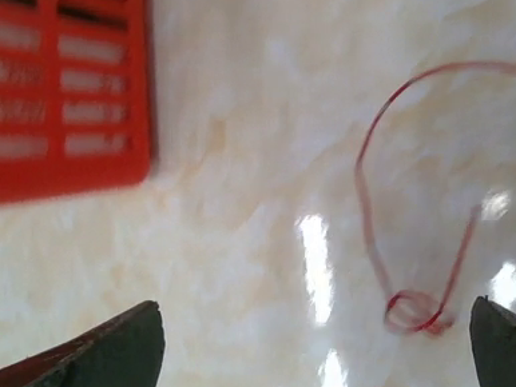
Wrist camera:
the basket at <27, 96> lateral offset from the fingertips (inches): left 5
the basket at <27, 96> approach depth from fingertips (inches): 4
